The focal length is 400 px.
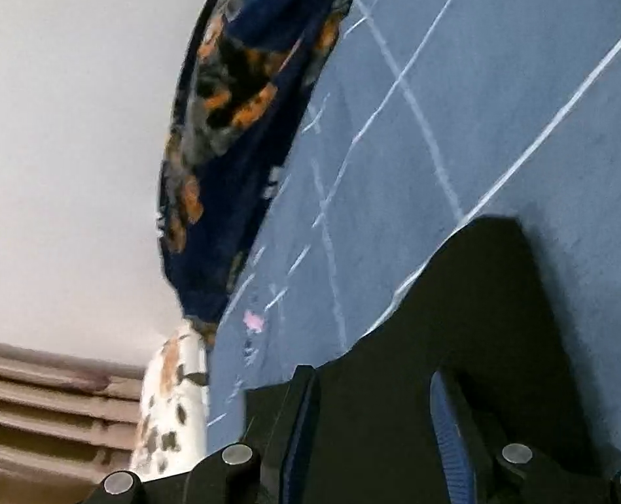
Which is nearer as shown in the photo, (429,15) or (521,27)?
(521,27)

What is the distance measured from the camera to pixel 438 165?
183 mm

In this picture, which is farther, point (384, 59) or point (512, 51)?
point (384, 59)

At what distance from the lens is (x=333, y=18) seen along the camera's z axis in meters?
0.378

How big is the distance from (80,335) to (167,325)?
1.047ft

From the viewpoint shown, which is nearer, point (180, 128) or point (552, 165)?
point (552, 165)

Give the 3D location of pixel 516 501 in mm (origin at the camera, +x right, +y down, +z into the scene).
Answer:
(37, 47, 57)

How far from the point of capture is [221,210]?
1.750 ft

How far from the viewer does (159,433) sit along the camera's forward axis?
2.987ft

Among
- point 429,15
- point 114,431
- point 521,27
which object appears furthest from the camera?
point 114,431

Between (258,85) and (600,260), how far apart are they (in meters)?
0.403

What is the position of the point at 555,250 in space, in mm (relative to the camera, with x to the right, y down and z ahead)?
(78, -1, 113)

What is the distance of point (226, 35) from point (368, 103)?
23.5 centimetres

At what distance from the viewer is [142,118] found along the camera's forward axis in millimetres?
633

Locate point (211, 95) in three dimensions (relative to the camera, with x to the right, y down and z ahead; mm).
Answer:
(-121, -184, 445)

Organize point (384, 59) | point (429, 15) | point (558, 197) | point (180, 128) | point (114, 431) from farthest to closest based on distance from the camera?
point (114, 431)
point (180, 128)
point (384, 59)
point (429, 15)
point (558, 197)

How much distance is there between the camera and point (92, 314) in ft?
3.426

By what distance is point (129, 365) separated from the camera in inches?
50.06

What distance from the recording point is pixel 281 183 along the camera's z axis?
478 millimetres

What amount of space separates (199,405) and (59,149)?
0.623 m

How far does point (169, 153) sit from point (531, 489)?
69.1cm

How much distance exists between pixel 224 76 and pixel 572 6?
1.267ft

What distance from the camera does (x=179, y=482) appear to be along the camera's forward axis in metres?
0.074
